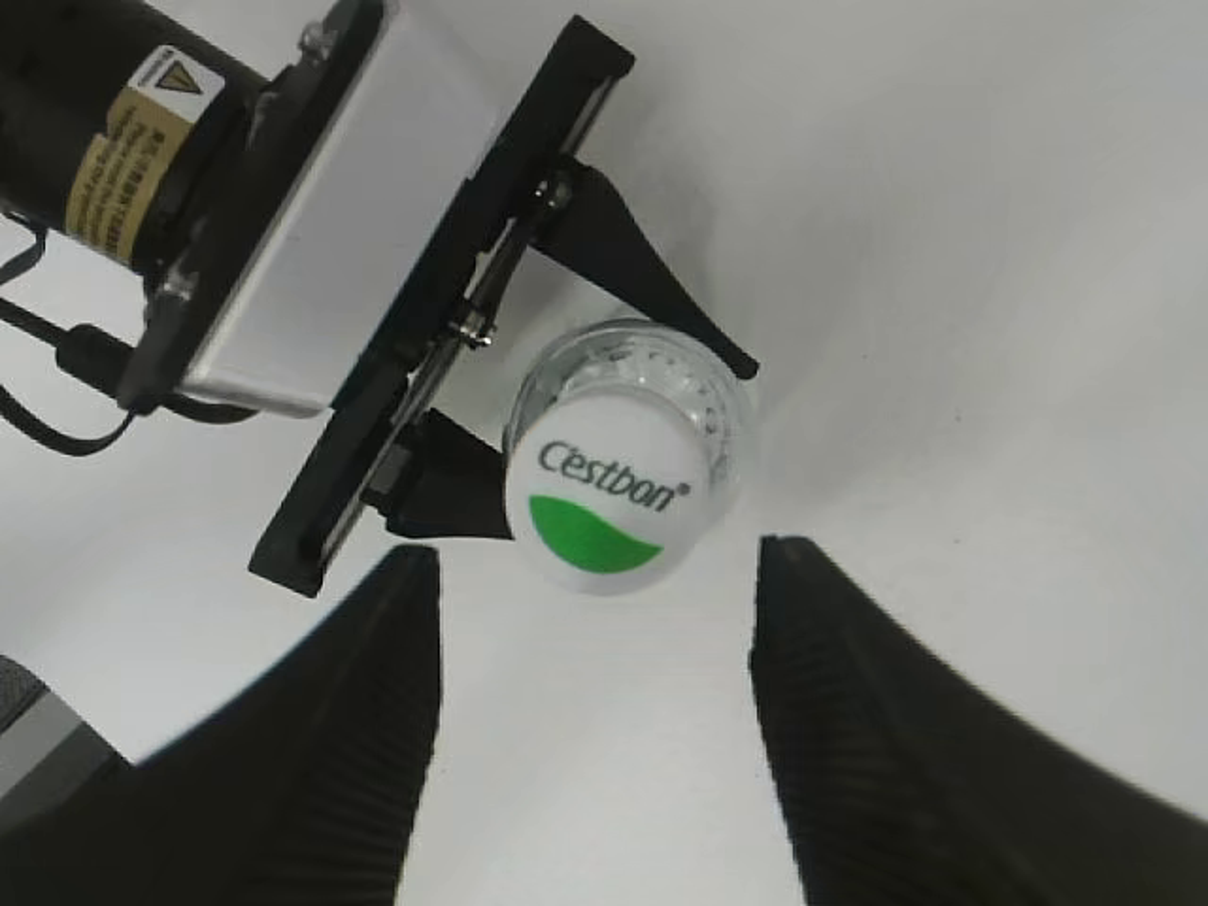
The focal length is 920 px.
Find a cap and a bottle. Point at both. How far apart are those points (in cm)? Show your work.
Cap: at (610, 508), depth ≈ 13.1 cm
Bottle: at (627, 442), depth ≈ 13.0 cm
Offset in the image plane ≈ 1.0 cm
Depth offset = 13.1 − 13.0 = 0.1 cm
Straight-line distance = √(offset in the image plane² + depth offset²) = √(1.0² + 0.1²) = 1.0 cm
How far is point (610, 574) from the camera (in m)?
0.13
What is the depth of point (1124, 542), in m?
0.32
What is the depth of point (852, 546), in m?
0.32
